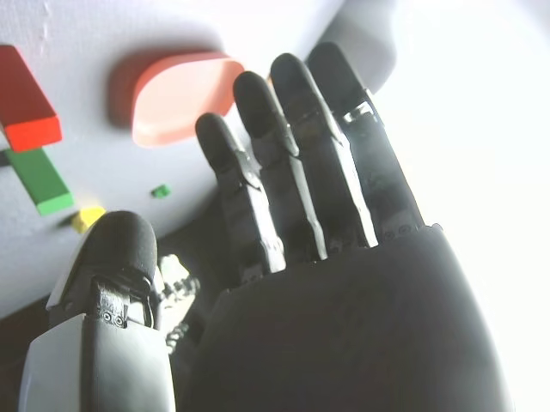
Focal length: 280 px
Report the depth value at pixel (528, 216). Roughly is fine. Answer: The z-distance from the camera to pixel (528, 216) is 46 centimeters.
camera to pixel (417, 103) distance pls
Roughly is fine. Answer: The photo places pixel (417, 103) at a depth of 43 centimeters.
What's the distance to pixel (528, 196) from the camera position? Roughly is fine. Answer: The z-distance from the camera to pixel (528, 196) is 45 centimeters.
Which is farther from the spot the photo was taken from, pixel (416, 132) or pixel (115, 130)? Answer: Checking pixel (416, 132) against pixel (115, 130), the farther from the camera turns out to be pixel (416, 132).
